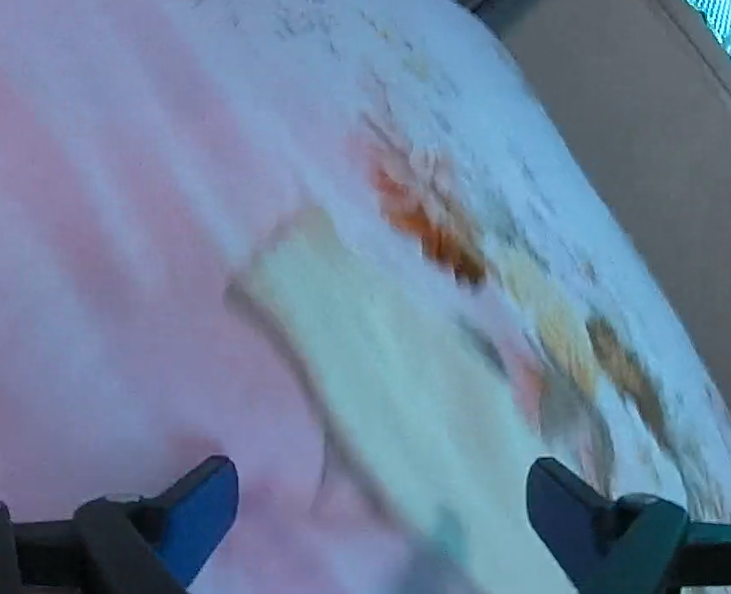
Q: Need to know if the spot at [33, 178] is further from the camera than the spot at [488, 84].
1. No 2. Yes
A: 1.
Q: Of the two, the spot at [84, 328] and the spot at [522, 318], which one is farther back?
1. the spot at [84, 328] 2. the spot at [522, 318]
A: 2.
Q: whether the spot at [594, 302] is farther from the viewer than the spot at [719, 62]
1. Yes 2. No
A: 2.
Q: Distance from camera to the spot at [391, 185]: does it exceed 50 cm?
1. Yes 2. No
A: 2.
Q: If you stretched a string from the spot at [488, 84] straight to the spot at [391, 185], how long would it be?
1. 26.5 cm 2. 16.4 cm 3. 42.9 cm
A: 3.
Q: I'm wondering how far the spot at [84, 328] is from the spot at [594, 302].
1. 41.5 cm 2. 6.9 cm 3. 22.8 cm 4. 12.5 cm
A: 1.
